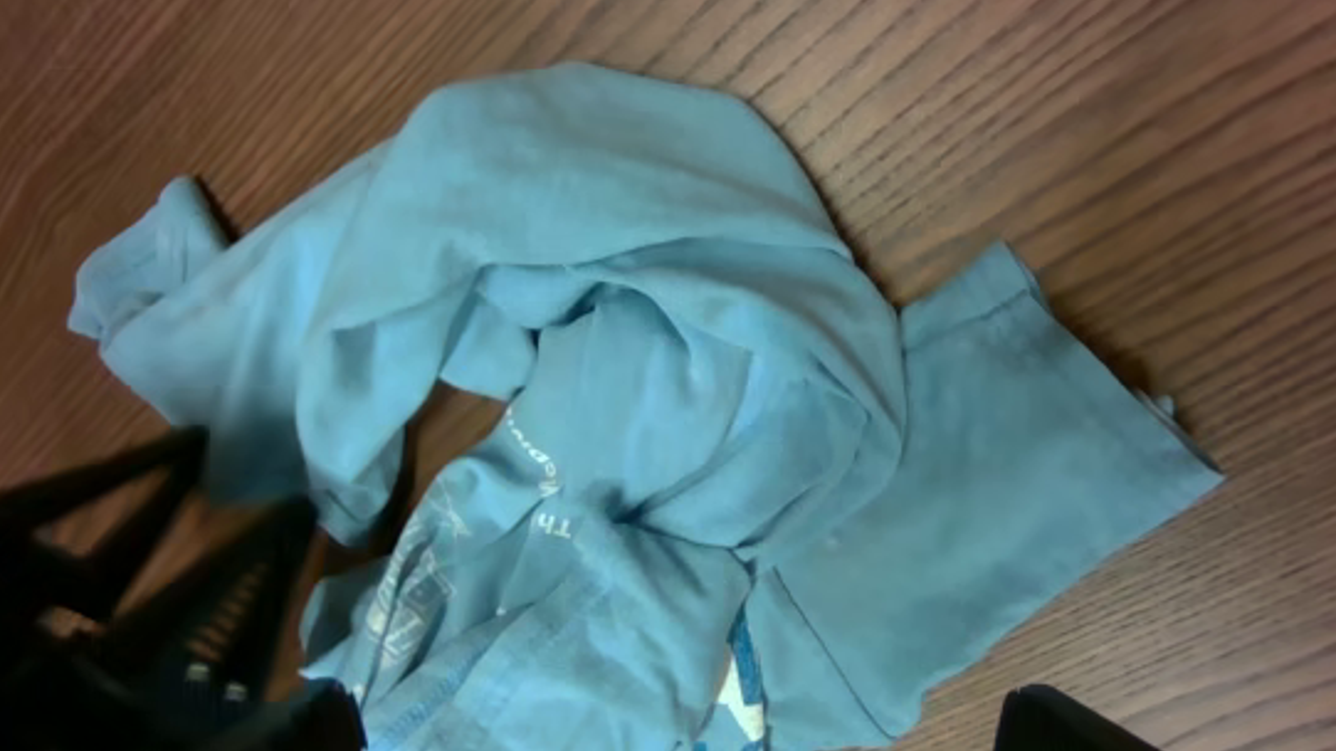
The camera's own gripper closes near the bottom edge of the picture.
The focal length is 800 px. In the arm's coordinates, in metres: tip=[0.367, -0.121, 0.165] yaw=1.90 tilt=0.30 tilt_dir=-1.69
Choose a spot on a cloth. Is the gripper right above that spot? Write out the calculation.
Cloth: pixel (791, 482)
Spot straight below the gripper: (817, 406)
Gap right in the image ≈ -0.006 m
Gap up in the image ≈ -0.024 m
Image right, in the arm's axes = (cos(yaw), sin(yaw)) = (cos(1.90), sin(1.90)) = (-0.323, 0.946)
Image up, in the arm's axes = (-sin(yaw), cos(yaw)) = (-0.946, -0.323)
Move = gap right × image right + gap up × image up = -0.006 × (-0.323, 0.946) + (-0.024) × (-0.946, -0.323) = (0.025, 0.002) m
Target = tip + move = (0.367, -0.121) + (0.025, 0.002) = (0.392, -0.119) m
Distance to move = √(0.025² + 0.002²) = 0.025 m
Lined up (within 0.02 m)? 0.025 ≥ 0.02, so no
